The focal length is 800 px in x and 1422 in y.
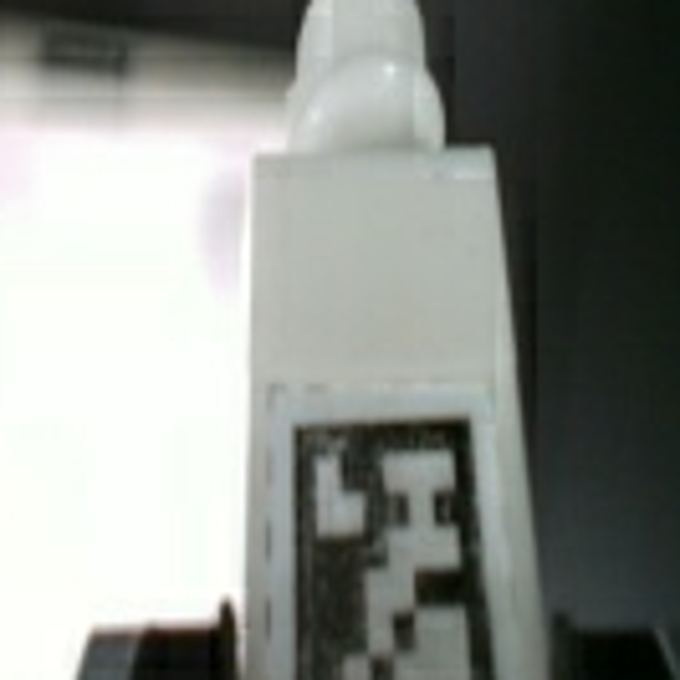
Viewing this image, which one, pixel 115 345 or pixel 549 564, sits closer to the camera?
pixel 115 345

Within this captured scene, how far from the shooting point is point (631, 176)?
23.5cm

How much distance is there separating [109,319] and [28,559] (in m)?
0.048

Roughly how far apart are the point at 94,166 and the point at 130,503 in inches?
2.25

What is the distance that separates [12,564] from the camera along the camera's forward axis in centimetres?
23.9

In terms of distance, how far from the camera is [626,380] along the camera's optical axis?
24.9cm

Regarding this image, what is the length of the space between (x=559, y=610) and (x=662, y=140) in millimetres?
89

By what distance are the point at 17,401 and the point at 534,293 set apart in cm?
15.0

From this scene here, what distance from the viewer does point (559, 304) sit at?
24.1cm

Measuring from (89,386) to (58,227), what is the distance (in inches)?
1.07

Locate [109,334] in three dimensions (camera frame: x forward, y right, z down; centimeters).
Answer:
(22.9, -6.5, -0.1)

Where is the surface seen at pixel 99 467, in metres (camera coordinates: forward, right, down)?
(0.236, -0.069, 0.021)

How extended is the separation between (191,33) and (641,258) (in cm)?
13.6

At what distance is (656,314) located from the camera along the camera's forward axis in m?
0.245

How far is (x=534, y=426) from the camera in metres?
0.248

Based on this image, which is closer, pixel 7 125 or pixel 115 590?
pixel 7 125

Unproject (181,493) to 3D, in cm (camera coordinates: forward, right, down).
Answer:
(23.9, -4.7, 2.5)

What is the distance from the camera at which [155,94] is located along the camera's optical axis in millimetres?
217

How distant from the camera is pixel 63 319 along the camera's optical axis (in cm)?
22.6

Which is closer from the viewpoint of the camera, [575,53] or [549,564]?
[575,53]

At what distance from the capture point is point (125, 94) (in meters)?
0.216
